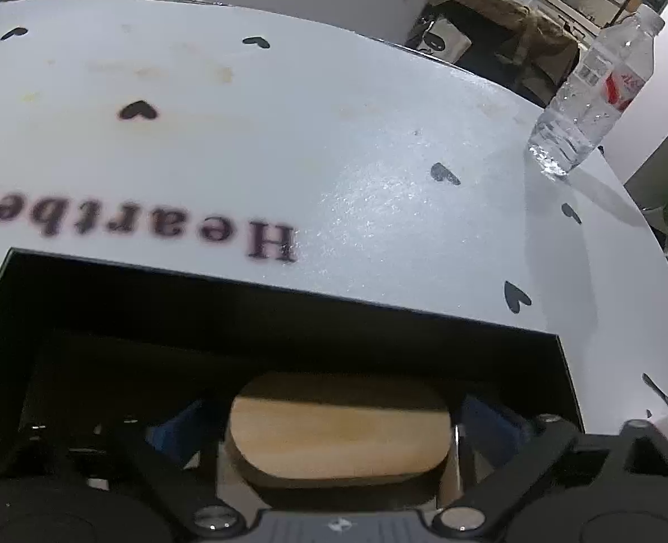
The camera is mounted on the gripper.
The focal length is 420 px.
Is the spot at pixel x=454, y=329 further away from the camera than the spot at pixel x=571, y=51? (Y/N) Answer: N
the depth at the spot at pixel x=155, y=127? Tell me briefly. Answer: Approximately 246 millimeters.
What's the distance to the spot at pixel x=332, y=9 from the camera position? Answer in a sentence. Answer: It's 911 millimeters away.
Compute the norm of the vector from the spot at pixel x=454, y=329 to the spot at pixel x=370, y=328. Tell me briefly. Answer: Close to 30 millimeters.
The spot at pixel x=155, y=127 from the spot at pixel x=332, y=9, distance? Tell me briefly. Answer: About 881 millimeters, straight-line.
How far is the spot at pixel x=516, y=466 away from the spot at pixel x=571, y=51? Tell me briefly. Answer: Looks like 1205 millimeters.
